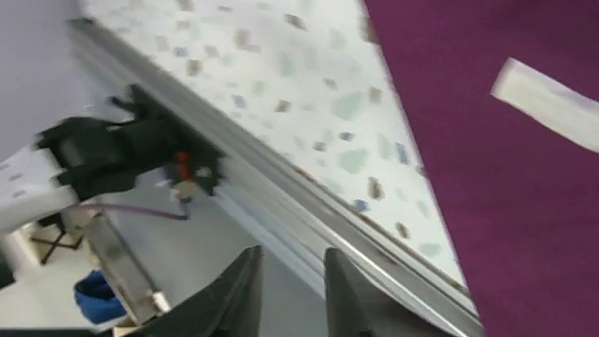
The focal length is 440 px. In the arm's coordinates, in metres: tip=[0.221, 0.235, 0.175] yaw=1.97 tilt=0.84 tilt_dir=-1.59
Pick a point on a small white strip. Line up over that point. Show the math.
Small white strip: pixel (592, 125)
Spot straight below the gripper: (505, 125)
Gap right in the picture ≈ 0.041 m
Gap up in the picture ≈ 0.013 m
Picture right, in the arm's axes = (cos(yaw), sin(yaw)) = (cos(1.97), sin(1.97)) = (-0.389, 0.921)
Picture up, in the arm's axes = (-sin(yaw), cos(yaw)) = (-0.921, -0.389)
Move = gap right × picture right + gap up × picture up = 0.041 × (-0.389, 0.921) + 0.013 × (-0.921, -0.389) = (-0.028, 0.033) m
Goal = tip + move = (0.221, 0.235) + (-0.028, 0.033) = (0.193, 0.268) m
Length of the move = √((-0.028)² + 0.033²) = 0.043 m
Lined up before the move (within 0.02 m)? 0.043 ≥ 0.02, so no
